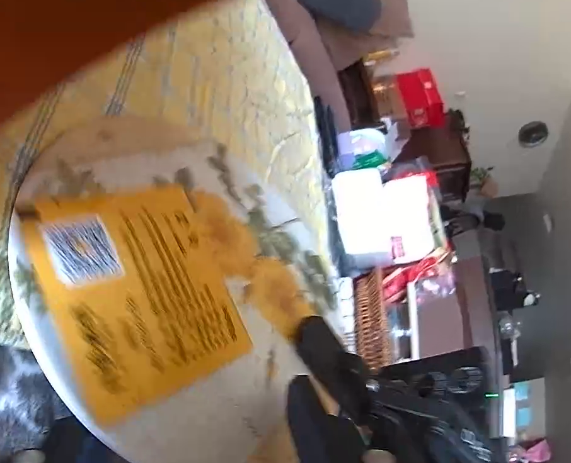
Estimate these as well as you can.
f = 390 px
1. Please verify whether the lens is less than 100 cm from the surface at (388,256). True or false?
true
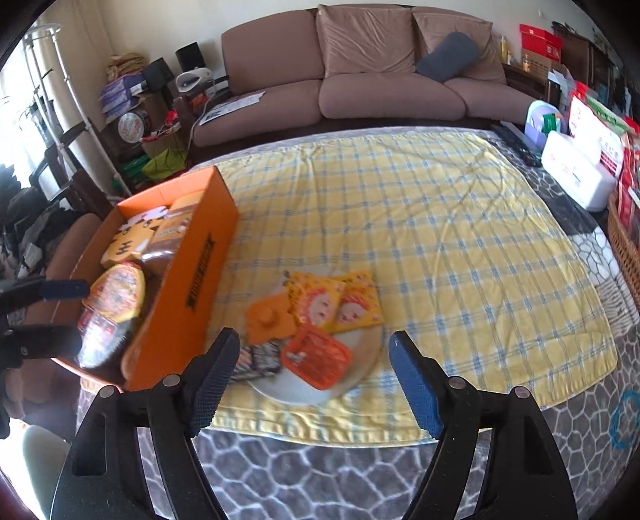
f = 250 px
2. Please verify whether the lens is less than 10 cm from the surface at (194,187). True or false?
false
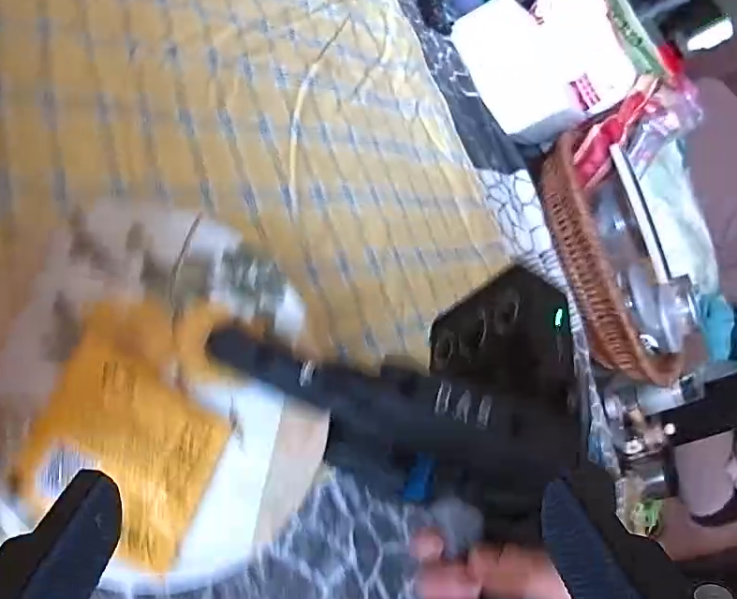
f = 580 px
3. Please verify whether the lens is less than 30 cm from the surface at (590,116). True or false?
false
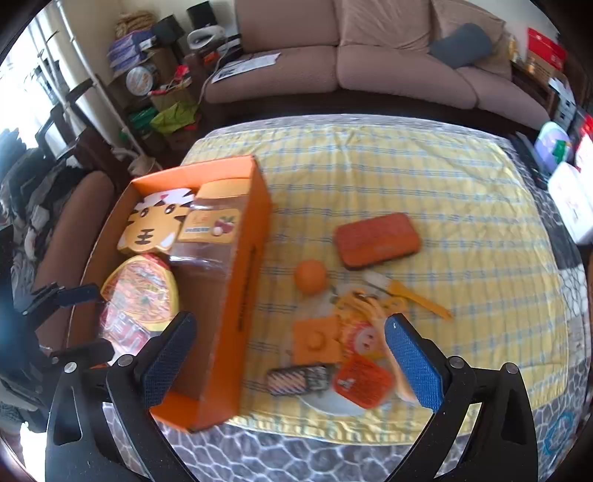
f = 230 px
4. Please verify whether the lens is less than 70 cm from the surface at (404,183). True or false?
true
